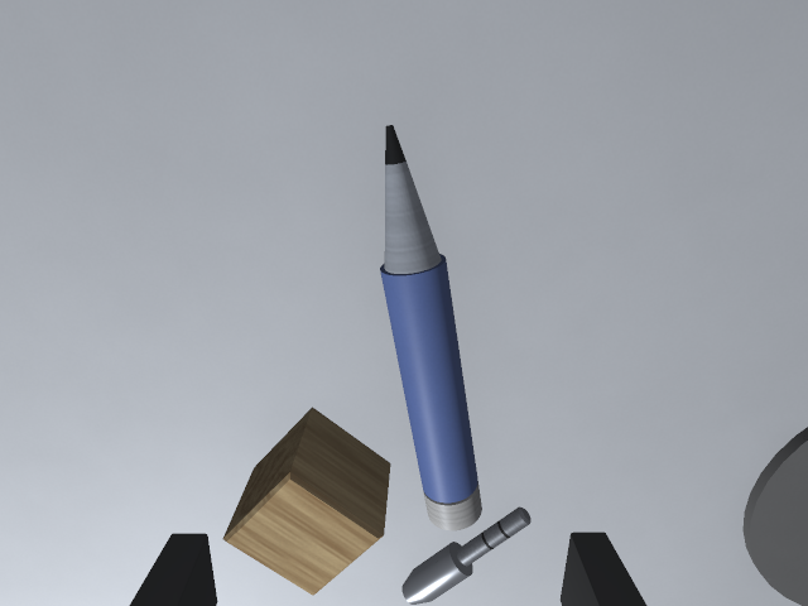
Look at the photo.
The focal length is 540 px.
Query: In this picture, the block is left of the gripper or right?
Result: left
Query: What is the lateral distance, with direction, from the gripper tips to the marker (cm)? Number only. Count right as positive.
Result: +1
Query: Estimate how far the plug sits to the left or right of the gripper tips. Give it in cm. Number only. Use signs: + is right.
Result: +2
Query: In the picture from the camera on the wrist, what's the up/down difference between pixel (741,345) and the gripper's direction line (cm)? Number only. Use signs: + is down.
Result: -1
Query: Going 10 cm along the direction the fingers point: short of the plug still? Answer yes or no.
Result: no
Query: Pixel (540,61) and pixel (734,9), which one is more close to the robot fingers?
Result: pixel (540,61)
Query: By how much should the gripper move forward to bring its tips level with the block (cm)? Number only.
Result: 5
